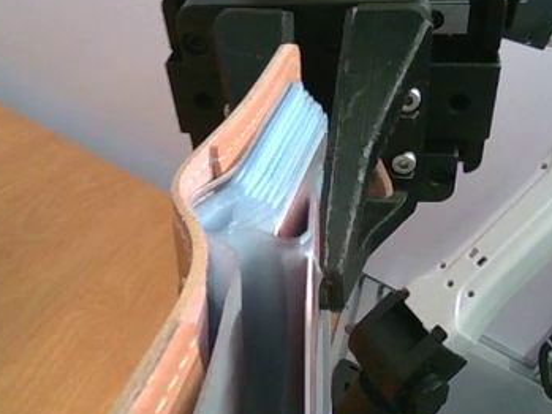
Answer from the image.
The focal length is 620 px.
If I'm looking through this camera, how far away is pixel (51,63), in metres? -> 0.821 m.
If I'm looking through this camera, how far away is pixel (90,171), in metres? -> 0.775 m.
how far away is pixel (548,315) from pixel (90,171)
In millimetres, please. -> 614 mm.
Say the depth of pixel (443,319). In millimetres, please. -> 472 mm.
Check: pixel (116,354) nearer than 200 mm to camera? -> No.
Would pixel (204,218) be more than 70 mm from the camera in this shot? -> Yes.
